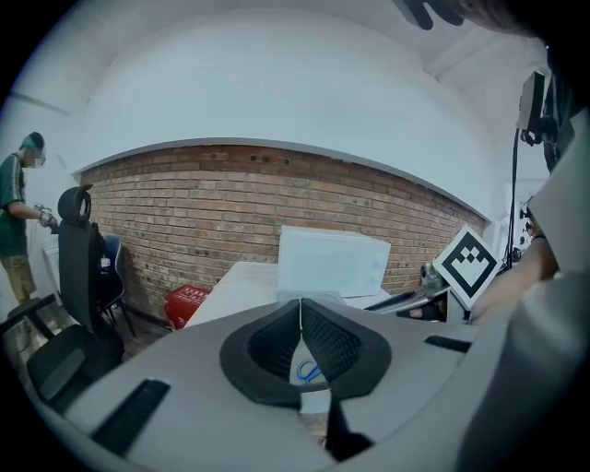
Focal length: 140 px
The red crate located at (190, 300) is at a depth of 0.647 metres.
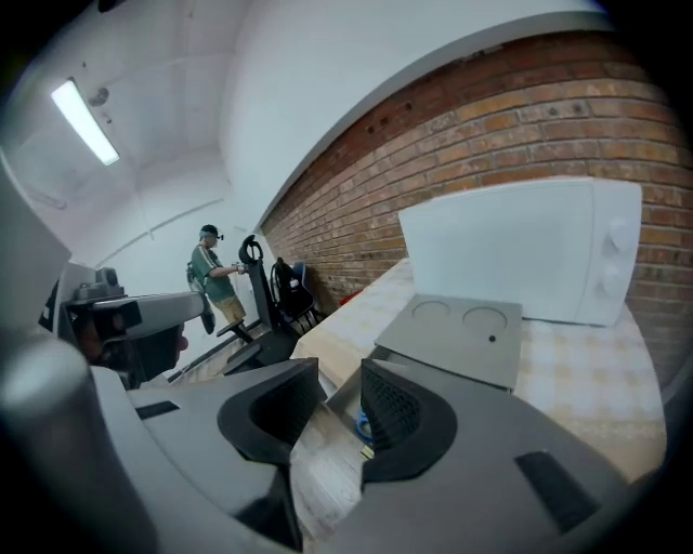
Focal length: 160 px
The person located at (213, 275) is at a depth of 1.436 metres.
